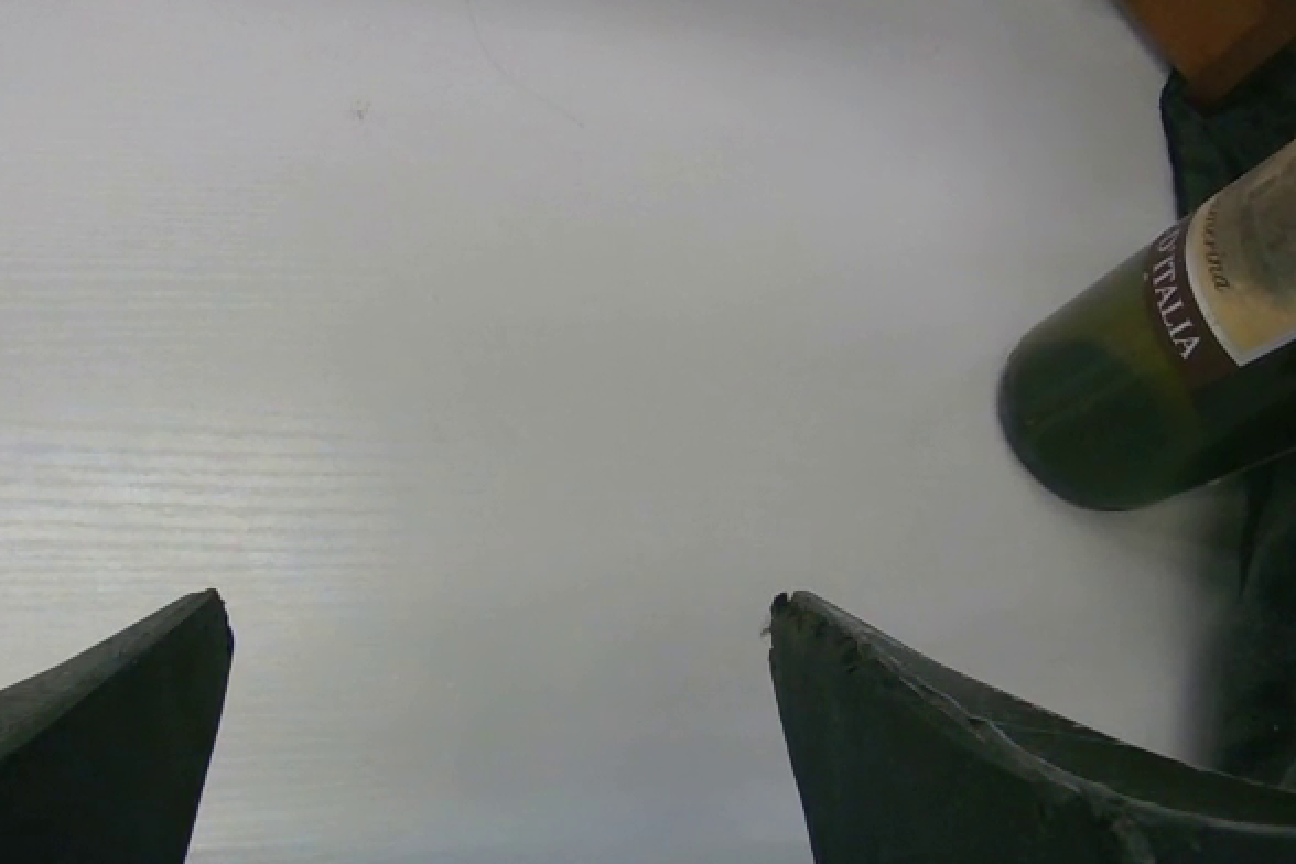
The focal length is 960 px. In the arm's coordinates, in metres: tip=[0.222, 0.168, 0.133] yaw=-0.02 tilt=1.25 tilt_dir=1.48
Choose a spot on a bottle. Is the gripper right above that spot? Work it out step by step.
Bottle: at (1261, 329)
Where the gripper would land: (404, 717)
Offset right in the image ≈ 0.210 m
Offset up in the image ≈ 0.092 m
Image right, in the arm's axes = (cos(yaw), sin(yaw)) = (cos(-0.02), sin(-0.02)) = (1.000, -0.020)
Image up, in the arm's axes = (-sin(yaw), cos(yaw)) = (0.020, 1.000)
Move = offset right · image right + offset up · image up = 0.210 · (1.000, -0.020) + 0.092 · (0.020, 1.000) = (0.212, 0.088) m
New position = tip + move = (0.222, 0.168) + (0.212, 0.088) = (0.434, 0.256) m
Length of the move = √(0.212² + 0.088²) = 0.230 m
Lined up (within 0.02 m)? 0.230 ≥ 0.02, so no
